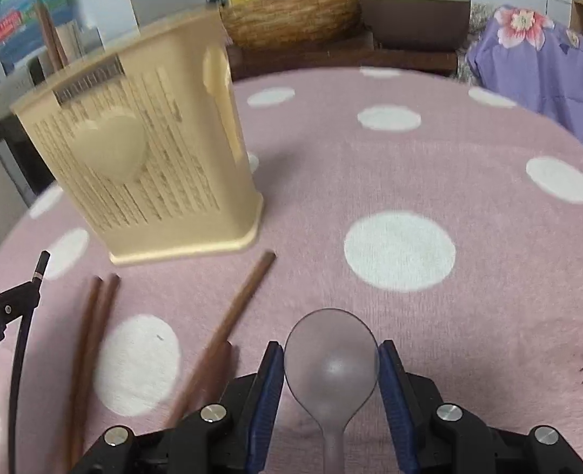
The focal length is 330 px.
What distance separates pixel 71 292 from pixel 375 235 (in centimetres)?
25.8

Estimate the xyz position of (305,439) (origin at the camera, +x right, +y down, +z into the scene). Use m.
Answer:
(0.004, 0.093, 0.133)

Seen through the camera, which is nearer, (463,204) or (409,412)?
(409,412)

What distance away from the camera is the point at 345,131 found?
335mm

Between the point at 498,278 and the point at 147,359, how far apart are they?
0.727 feet

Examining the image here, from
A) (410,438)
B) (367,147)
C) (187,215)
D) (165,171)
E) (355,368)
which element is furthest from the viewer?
(367,147)

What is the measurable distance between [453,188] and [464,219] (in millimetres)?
37

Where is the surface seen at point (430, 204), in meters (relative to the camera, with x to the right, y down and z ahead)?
(0.102, -0.025, 0.230)

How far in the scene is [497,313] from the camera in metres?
0.155

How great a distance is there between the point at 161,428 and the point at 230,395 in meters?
0.098

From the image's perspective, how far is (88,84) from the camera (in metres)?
0.146

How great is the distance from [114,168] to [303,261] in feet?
0.453

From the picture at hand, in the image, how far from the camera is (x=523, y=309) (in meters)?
0.152

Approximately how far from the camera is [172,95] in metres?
0.155

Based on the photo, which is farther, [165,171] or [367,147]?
[367,147]

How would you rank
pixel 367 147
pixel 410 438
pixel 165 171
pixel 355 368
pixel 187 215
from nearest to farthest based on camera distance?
pixel 410 438
pixel 355 368
pixel 165 171
pixel 187 215
pixel 367 147

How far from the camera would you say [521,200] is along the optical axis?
21.5 centimetres

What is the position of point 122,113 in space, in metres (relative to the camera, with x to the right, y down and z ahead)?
(-0.096, -0.070, 0.161)

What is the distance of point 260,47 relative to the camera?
0.730 metres

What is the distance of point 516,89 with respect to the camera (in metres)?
0.503

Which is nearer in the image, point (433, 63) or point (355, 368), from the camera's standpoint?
point (355, 368)

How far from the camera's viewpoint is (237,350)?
0.576ft

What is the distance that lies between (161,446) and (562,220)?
0.913 feet
